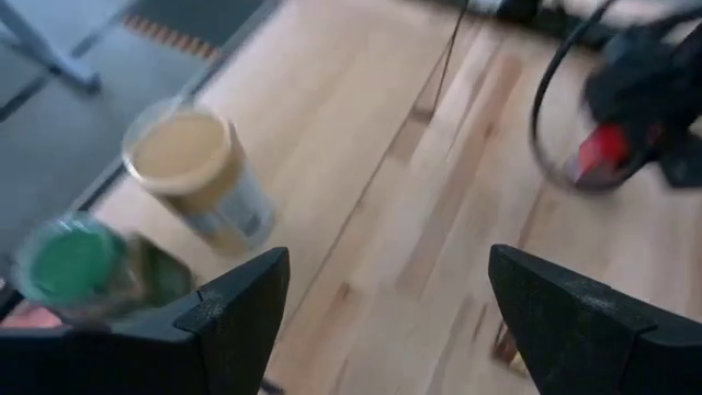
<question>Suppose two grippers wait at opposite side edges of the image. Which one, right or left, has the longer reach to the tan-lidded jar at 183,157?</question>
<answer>Right</answer>
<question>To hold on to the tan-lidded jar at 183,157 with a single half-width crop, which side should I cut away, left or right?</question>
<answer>Right</answer>
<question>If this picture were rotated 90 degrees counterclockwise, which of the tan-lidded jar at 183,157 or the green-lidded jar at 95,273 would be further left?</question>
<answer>The tan-lidded jar</answer>
